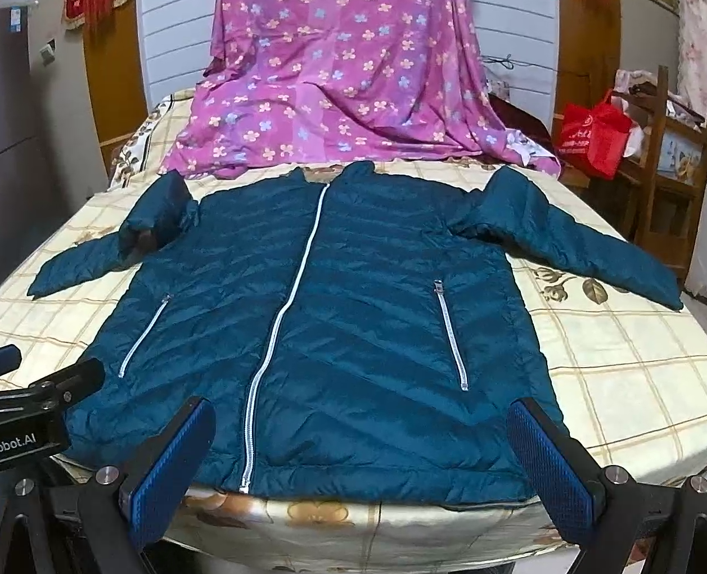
checking depth order, the point at (457, 144) or the point at (192, 176) nearer the camera? Answer: the point at (192, 176)
Let me know the depth of the point at (626, 405). [inches] Roughly is fine. Answer: 11 inches
Estimate the distance between the camera and the point at (465, 283). [inches] Roughly is fine. Answer: 16 inches
quick check: the point at (373, 409) or the point at (171, 101) closer to cam? Answer: the point at (373, 409)
Using depth, how far is the point at (171, 101) from the point at (457, 144), in inches? Roughly is fine. Answer: 43 inches
Estimate depth: the point at (550, 299). [inches] Roughly is fine. Answer: 16 inches
